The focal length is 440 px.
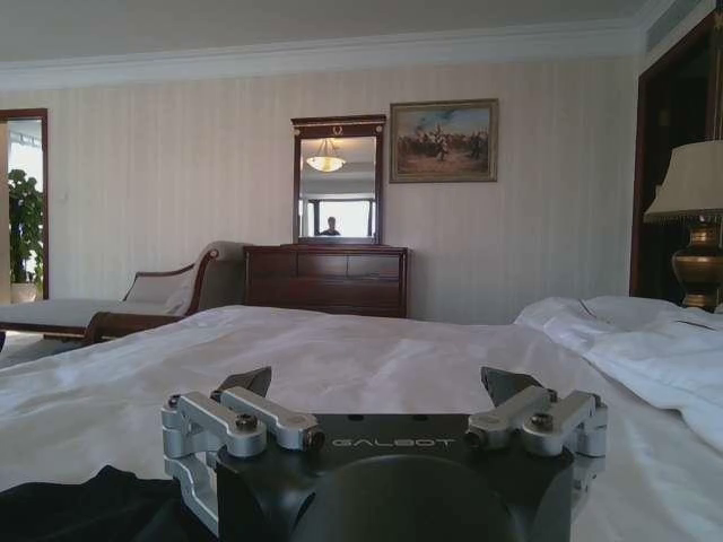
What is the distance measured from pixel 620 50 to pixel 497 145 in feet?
3.383

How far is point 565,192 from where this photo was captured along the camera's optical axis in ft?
10.352

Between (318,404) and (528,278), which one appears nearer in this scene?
(318,404)

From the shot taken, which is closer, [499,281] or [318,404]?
[318,404]

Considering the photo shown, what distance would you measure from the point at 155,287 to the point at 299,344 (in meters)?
3.132

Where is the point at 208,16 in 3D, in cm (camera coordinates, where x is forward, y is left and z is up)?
(304.8, 102.9, 179.0)

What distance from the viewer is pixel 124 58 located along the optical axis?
368.9 centimetres

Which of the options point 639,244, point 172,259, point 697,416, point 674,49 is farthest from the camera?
point 172,259

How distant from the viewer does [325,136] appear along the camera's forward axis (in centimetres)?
341.8

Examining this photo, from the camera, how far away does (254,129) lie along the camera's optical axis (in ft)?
11.698

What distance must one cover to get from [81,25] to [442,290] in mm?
3283

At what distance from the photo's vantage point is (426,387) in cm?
64.2

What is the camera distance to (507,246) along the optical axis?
3242 millimetres

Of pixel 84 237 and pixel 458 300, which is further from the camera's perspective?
pixel 84 237

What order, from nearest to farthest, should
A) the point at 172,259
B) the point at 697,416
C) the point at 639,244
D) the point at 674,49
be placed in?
1. the point at 697,416
2. the point at 674,49
3. the point at 639,244
4. the point at 172,259

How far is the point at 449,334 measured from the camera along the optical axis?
1.119 metres

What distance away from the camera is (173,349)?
0.849 m

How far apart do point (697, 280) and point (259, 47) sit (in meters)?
3.293

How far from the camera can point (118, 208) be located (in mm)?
3808

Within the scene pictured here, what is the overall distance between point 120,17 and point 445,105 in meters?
2.395

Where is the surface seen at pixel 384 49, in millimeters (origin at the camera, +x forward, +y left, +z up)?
(3353, -214, 1712)

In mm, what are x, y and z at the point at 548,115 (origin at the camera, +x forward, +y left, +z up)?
(3160, -1378, 1136)

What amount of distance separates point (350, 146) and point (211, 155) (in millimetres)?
1176
